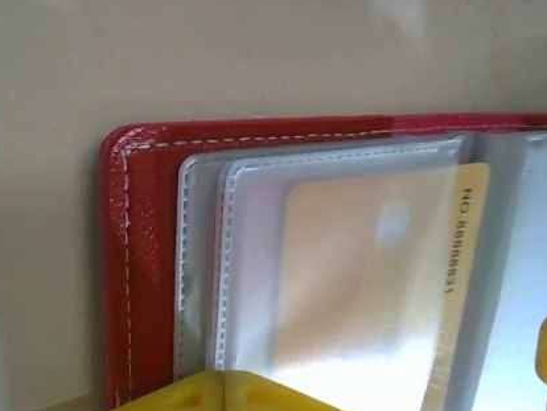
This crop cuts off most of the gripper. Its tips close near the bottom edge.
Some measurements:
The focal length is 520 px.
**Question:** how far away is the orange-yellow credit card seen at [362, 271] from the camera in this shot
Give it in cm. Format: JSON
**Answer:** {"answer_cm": 10.7}

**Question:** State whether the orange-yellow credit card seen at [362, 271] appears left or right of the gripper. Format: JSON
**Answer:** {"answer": "right"}

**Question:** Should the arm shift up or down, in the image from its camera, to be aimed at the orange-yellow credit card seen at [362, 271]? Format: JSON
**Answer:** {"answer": "up"}

